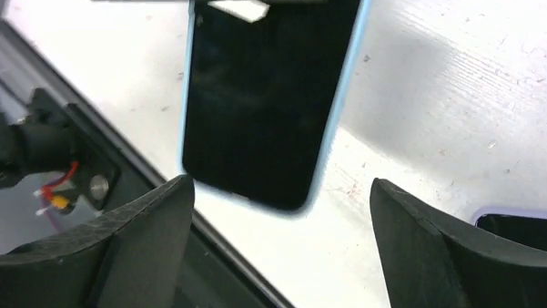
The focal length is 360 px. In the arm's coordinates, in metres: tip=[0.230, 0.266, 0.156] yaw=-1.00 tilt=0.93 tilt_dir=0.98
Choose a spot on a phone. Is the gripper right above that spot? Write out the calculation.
Phone: at (268, 79)
Going straight down, the gripper lands at: (295, 181)
Offset right in the image ≈ -0.010 m
Offset up in the image ≈ 0.044 m
Image right, in the arm's axes = (cos(yaw), sin(yaw)) = (cos(-1.00), sin(-1.00)) = (0.540, -0.841)
Image up, in the arm's axes = (-sin(yaw), cos(yaw)) = (0.841, 0.540)
Move = offset right × image right + offset up × image up = -0.010 × (0.540, -0.841) + 0.044 × (0.841, 0.540) = (0.032, 0.032) m
Goal = tip + move = (0.230, 0.266) + (0.032, 0.032) = (0.262, 0.298) m
Distance to move = √(0.032² + 0.032²) = 0.045 m
Lined up (within 0.02 m)? 0.045 ≥ 0.02, so no
